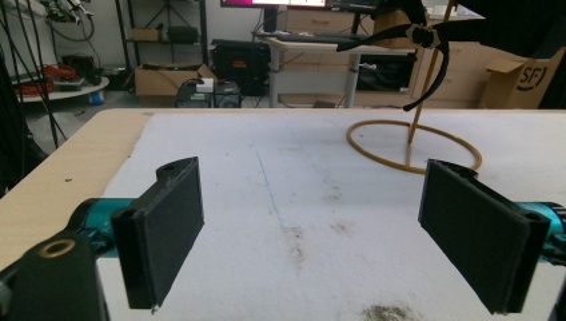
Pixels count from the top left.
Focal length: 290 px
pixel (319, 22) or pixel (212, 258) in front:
Pixel (212, 258).
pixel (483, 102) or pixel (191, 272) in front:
Pixel (191, 272).
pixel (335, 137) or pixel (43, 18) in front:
Pixel (335, 137).
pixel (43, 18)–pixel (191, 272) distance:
2.70 m.
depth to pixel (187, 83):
1.64 m.
